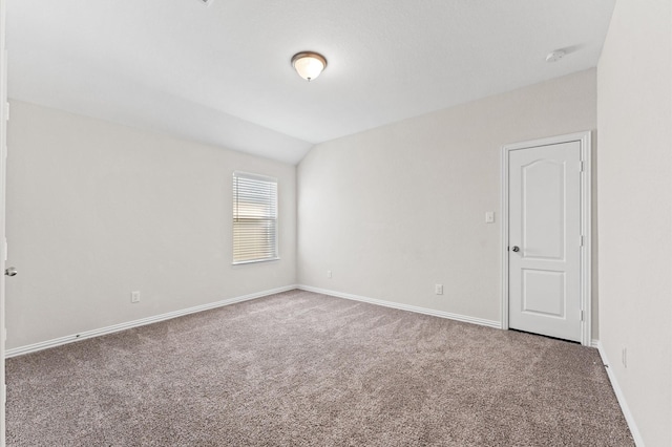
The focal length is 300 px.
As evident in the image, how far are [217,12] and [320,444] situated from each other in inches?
110

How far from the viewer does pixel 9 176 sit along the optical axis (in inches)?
108

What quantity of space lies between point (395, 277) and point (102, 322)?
3.51 m

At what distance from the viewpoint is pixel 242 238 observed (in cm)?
471

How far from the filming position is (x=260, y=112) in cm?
387

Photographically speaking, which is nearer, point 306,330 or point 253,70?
point 253,70

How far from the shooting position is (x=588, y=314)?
287 cm

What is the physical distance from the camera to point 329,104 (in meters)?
3.68

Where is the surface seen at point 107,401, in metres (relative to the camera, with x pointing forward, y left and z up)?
(2.02, 1.52, -1.19)

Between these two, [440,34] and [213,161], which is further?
[213,161]

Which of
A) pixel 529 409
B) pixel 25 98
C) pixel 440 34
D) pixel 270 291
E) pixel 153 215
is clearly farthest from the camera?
pixel 270 291

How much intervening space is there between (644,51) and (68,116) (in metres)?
4.54

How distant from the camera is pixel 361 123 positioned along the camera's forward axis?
4289 mm

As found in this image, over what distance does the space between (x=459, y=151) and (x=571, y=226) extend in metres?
1.40

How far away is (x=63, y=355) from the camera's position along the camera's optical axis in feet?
8.96

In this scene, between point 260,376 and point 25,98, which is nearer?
point 260,376

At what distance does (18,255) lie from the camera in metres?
2.78

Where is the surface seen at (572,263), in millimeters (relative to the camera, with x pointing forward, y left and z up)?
(2980, -2329, -398)

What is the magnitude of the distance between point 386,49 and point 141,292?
12.2 feet

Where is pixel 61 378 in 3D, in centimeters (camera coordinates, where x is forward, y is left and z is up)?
(232, 211, -119)

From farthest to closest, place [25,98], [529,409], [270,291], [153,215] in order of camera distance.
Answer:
[270,291]
[153,215]
[25,98]
[529,409]

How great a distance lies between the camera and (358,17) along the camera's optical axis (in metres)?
2.18

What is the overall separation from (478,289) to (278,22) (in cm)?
332
